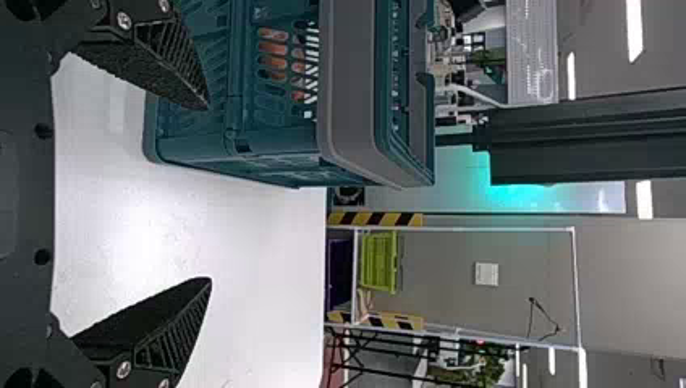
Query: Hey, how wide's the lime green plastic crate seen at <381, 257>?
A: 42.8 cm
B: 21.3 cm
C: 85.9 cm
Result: B
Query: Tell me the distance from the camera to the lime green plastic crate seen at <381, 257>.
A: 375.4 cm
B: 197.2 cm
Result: B
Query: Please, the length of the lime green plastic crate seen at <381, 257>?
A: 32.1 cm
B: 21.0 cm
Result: A
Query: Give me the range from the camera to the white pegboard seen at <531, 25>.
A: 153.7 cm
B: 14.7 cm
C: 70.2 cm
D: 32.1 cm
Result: A
